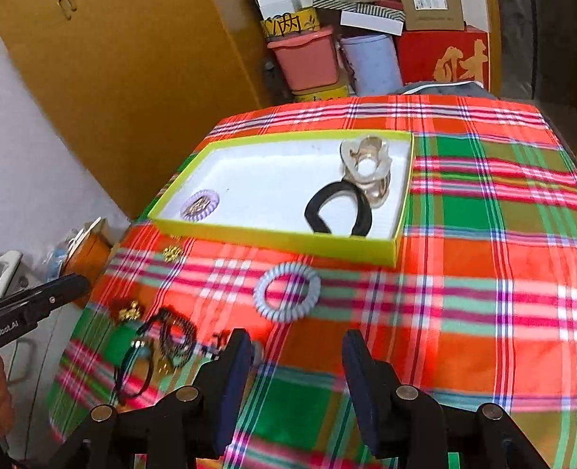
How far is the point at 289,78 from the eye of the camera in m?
0.93

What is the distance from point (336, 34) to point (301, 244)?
961 mm

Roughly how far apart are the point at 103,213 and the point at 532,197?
1.40 m

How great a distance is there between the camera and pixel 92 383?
8.93 inches

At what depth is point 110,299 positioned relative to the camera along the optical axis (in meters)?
0.30

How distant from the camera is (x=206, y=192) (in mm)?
358

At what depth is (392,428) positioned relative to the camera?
0.205 feet

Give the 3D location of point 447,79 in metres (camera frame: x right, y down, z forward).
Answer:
(0.625, -0.639, 0.931)

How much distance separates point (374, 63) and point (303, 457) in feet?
3.58

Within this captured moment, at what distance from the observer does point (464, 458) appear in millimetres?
54

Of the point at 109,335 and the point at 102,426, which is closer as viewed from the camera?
the point at 102,426

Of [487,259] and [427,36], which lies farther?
[427,36]

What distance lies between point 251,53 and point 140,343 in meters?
0.83

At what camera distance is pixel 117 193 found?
1.12m

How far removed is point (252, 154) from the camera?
15.29 inches

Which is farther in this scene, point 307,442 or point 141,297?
point 141,297

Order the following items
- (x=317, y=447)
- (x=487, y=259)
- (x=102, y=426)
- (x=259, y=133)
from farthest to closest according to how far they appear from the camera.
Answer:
(x=259, y=133) > (x=487, y=259) > (x=317, y=447) > (x=102, y=426)

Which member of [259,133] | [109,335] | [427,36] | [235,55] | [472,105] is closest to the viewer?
[109,335]

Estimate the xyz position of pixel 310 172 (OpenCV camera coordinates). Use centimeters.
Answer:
(2.4, -7.1, 32.8)

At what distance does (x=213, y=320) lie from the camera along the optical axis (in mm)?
237

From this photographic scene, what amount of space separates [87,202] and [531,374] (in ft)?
4.55

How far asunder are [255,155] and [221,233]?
0.15 meters

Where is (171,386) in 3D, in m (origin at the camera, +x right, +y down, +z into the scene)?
(-0.098, 0.123, 0.204)
